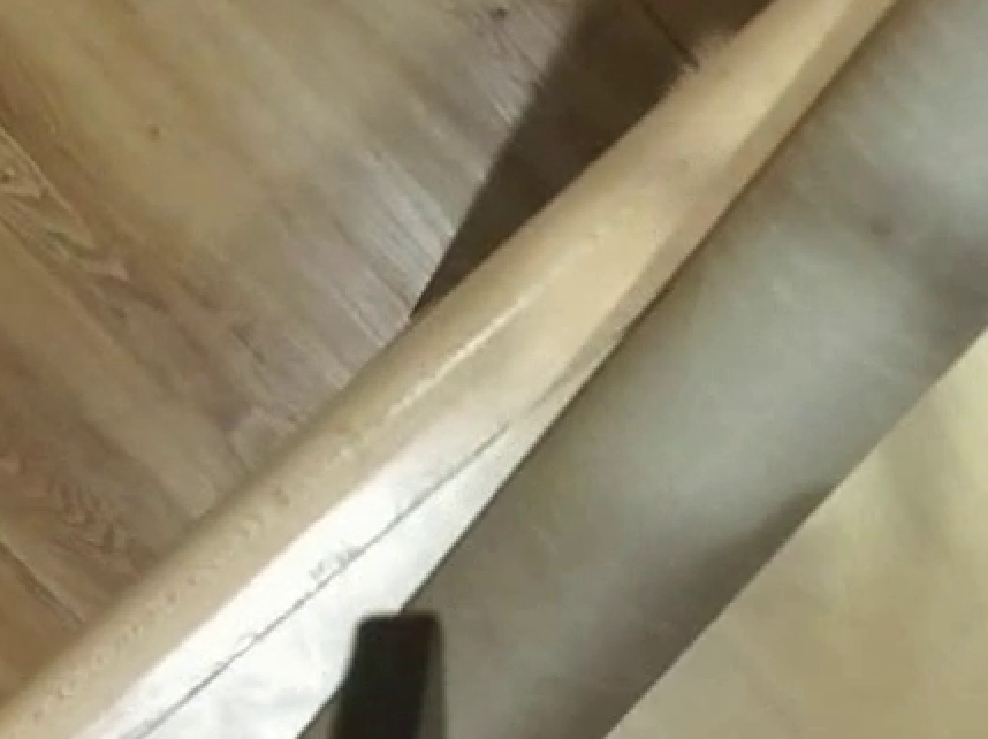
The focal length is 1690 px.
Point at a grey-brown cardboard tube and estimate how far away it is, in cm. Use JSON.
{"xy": [977, 134], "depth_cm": 24.5}
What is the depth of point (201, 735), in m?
0.352
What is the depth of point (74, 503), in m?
1.241
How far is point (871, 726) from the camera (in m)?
0.331
